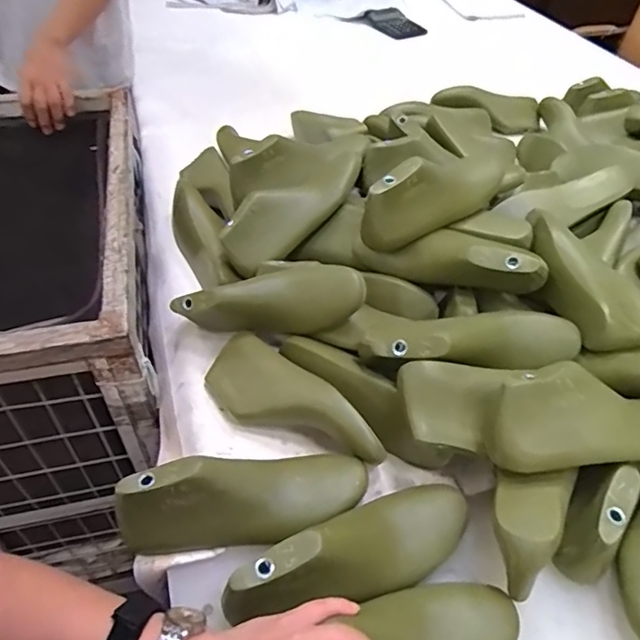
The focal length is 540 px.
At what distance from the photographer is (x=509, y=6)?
70.19 inches

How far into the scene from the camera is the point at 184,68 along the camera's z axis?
1299 mm

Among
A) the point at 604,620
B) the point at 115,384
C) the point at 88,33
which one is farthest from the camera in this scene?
the point at 88,33

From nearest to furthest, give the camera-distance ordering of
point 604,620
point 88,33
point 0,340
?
point 604,620
point 0,340
point 88,33

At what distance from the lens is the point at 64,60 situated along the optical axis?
0.992 meters

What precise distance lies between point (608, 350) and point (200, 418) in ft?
1.548

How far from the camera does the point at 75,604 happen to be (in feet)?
1.255

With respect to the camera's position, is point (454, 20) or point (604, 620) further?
point (454, 20)

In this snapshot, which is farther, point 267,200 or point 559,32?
point 559,32

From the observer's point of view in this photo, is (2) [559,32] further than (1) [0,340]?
Yes

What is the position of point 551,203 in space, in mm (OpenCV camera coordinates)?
(351, -177, 816)

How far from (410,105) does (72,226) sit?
767 millimetres

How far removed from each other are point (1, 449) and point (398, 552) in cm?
53.7

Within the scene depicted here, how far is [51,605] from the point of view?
14.85 inches

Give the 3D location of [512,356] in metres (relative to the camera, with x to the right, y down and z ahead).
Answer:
(0.214, 0.040, 0.599)

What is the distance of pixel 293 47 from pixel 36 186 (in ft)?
2.914

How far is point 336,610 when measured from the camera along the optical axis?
414mm

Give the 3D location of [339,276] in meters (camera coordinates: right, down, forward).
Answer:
(0.024, -0.051, 0.637)

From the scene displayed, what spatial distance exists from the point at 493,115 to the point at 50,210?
0.963 metres

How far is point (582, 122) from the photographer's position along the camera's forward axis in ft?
3.651

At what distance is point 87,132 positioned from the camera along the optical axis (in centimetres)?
101.5

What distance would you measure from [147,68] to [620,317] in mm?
1168

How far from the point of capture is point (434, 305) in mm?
709
